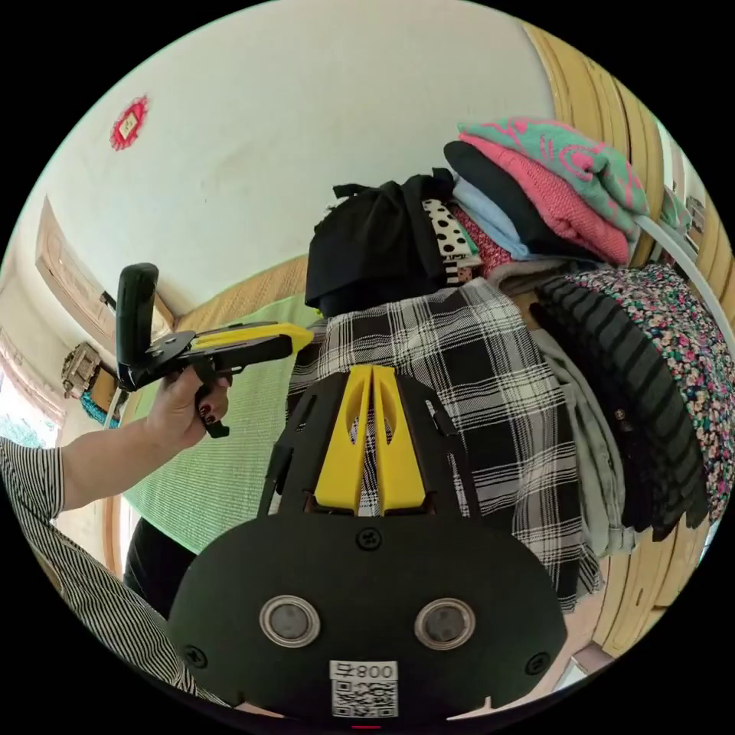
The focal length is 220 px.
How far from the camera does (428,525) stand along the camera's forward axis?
4.8 centimetres

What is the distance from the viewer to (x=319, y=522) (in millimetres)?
48
